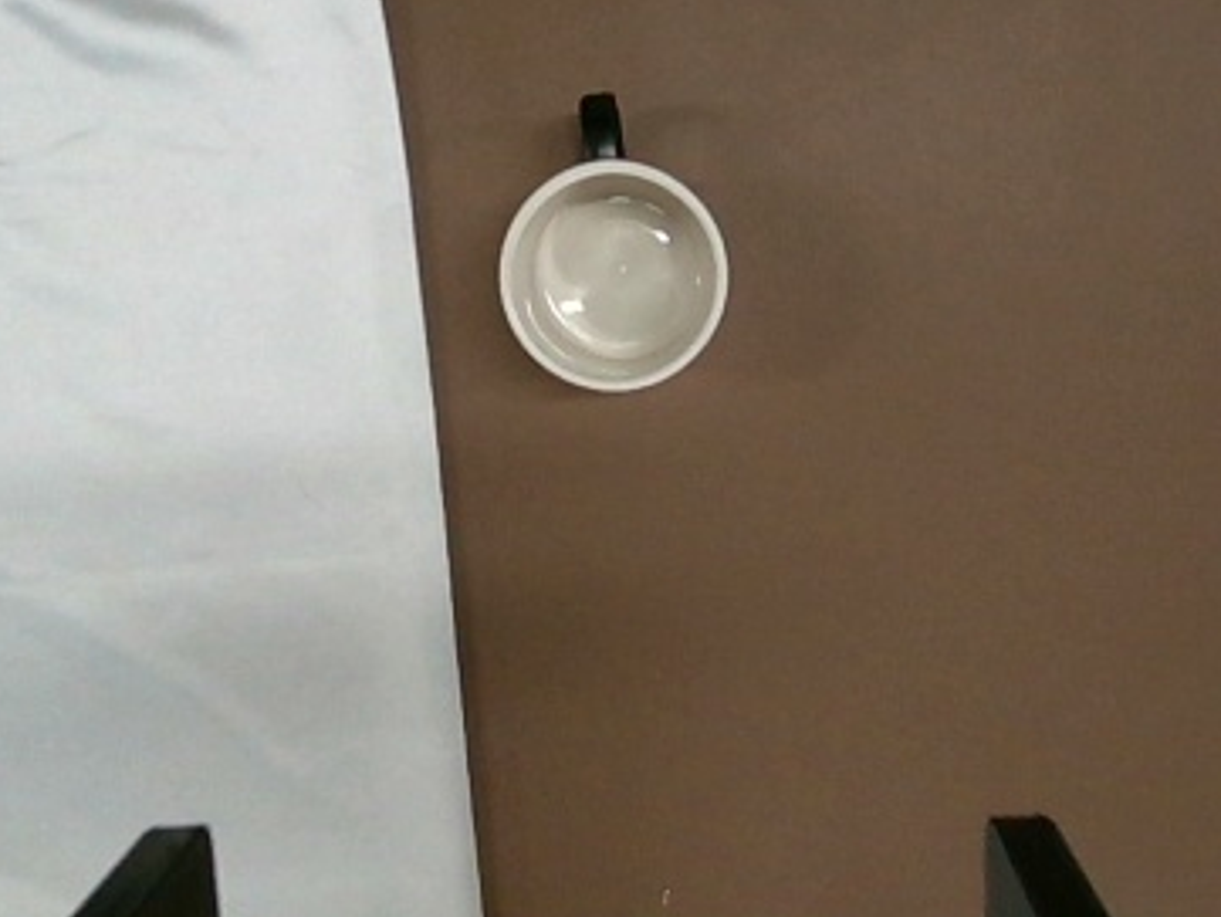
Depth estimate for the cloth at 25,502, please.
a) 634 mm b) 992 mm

a

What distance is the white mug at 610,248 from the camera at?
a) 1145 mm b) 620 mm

b

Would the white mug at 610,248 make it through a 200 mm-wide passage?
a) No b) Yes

b

